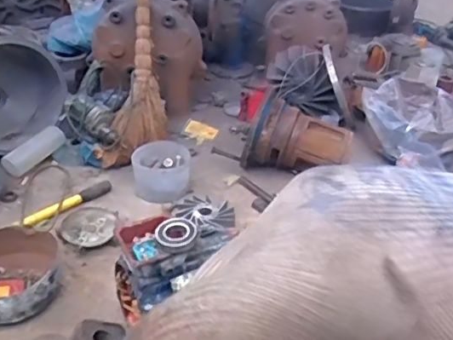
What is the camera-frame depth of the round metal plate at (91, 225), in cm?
121.3
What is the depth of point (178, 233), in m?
0.874
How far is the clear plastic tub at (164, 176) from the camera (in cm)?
138.4
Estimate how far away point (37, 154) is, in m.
1.397
